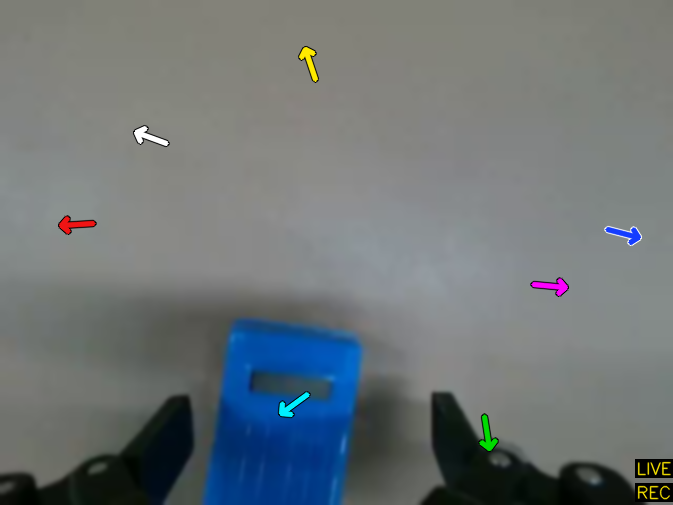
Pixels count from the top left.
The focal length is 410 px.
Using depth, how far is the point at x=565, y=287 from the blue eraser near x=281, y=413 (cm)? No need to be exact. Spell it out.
Fourteen centimetres

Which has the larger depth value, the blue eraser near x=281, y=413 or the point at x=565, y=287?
The point at x=565, y=287

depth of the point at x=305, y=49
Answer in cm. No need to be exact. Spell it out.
Nineteen centimetres

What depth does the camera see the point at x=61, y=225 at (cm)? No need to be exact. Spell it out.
Eighteen centimetres

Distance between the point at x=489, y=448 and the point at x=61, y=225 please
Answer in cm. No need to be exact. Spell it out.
Nineteen centimetres

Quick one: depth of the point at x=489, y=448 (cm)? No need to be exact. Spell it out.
Ten centimetres

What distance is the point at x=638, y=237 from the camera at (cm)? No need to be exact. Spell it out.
Nineteen centimetres

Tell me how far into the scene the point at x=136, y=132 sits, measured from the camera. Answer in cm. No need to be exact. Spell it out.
Nineteen centimetres

